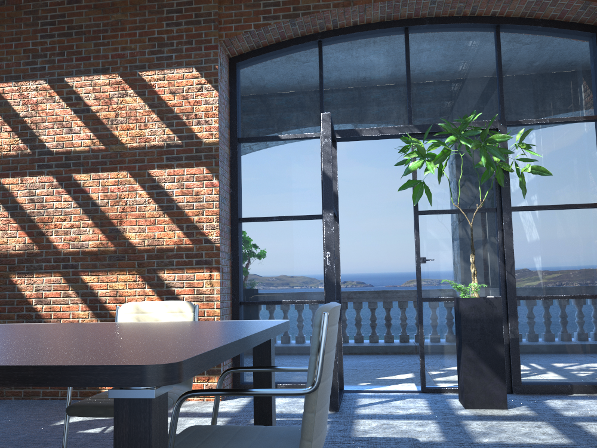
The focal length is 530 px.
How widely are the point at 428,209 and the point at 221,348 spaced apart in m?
3.86

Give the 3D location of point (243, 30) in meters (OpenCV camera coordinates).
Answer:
(-0.53, -1.84, 5.11)

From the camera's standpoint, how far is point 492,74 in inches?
204

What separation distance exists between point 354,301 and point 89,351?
709 cm

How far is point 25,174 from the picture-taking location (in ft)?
17.1

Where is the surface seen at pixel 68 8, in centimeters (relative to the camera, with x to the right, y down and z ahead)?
(-230, -215, 536)

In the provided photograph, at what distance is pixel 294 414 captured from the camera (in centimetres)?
411

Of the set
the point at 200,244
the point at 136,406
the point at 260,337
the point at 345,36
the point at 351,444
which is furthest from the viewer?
the point at 345,36

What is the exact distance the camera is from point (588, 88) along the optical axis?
5039 millimetres

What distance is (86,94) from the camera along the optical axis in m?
5.22

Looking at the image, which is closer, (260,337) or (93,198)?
(260,337)

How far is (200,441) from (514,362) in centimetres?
364

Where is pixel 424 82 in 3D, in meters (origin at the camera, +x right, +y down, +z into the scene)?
(1.24, -1.39, 5.26)

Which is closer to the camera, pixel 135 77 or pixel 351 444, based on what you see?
pixel 351 444

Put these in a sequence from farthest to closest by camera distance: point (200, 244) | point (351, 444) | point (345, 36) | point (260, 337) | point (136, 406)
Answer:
point (345, 36) > point (200, 244) > point (351, 444) > point (260, 337) > point (136, 406)

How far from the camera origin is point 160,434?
1.31 meters

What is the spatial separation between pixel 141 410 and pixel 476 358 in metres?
3.50

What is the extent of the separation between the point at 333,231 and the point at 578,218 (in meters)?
2.37

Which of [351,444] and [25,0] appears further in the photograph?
[25,0]

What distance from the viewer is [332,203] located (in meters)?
4.39

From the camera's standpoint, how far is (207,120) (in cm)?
502

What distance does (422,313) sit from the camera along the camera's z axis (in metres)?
4.99

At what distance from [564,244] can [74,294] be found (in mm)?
4613
